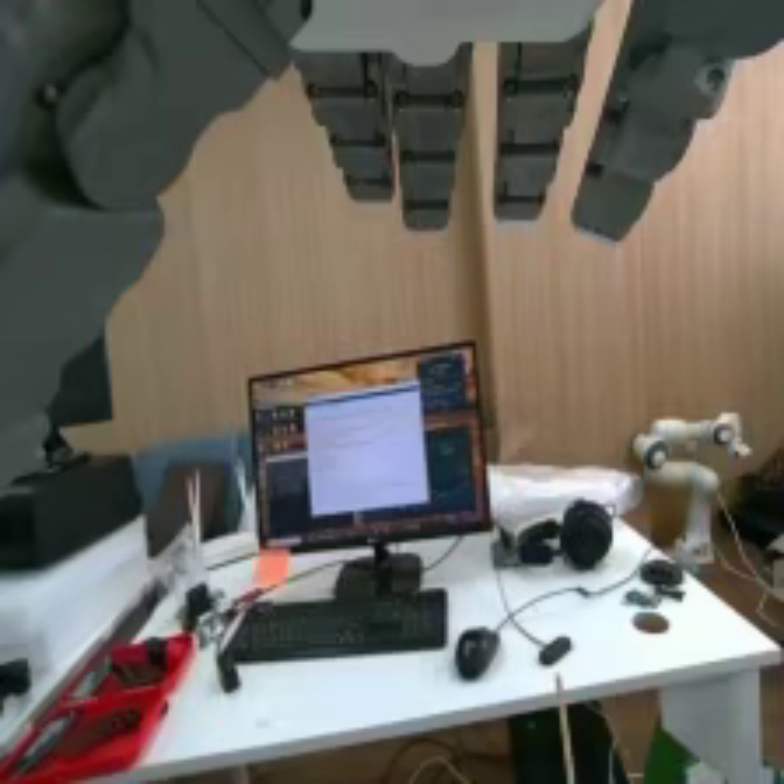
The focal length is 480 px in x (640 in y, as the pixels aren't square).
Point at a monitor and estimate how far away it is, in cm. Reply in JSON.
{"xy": [372, 453], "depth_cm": 108.2}
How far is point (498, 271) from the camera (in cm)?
250.8
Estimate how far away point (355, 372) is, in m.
1.095
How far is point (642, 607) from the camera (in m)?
0.877
